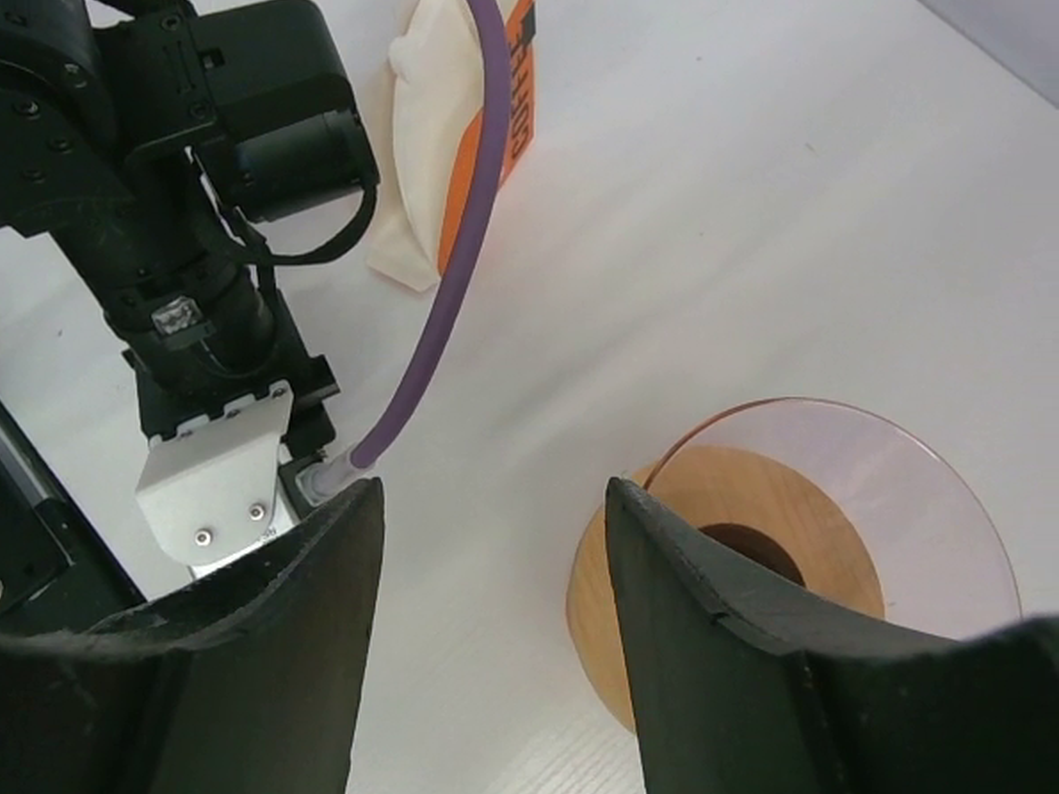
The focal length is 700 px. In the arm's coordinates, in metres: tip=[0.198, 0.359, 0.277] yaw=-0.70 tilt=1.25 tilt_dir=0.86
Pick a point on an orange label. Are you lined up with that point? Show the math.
Orange label: at (522, 20)
Spot straight below the gripper: (485, 608)
Error right in the picture ≈ 0.020 m
Error up in the picture ≈ 0.302 m
Picture right, in the arm's axes = (cos(yaw), sin(yaw)) = (cos(-0.70), sin(-0.70)) = (0.765, -0.644)
Picture up, in the arm's axes = (-sin(yaw), cos(yaw)) = (0.644, 0.765)
Move = error right × picture right + error up × picture up = 0.020 × (0.765, -0.644) + 0.302 × (0.644, 0.765) = (0.210, 0.218) m
New position = tip + move = (0.198, 0.359) + (0.210, 0.218) = (0.408, 0.577) m
Distance to move = √(0.210² + 0.218²) = 0.303 m
Lined up (within 0.02 m)? 0.303 ≥ 0.02, so no
